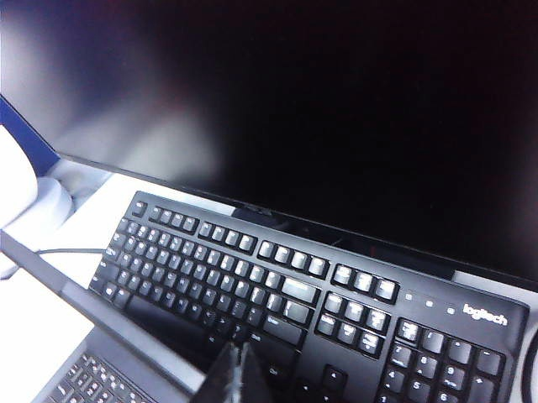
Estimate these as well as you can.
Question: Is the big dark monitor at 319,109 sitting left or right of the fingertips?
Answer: right

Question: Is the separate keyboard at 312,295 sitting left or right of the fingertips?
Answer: right

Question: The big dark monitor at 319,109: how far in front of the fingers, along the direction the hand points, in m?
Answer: 0.124 meters

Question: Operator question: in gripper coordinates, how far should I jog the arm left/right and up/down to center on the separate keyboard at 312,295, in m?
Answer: right by 0.040 meters, then down by 0.174 meters

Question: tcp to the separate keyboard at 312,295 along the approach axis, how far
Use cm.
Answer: 19.0 centimeters

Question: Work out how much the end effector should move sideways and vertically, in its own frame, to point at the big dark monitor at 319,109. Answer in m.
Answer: right by 0.029 meters, then up by 0.021 meters

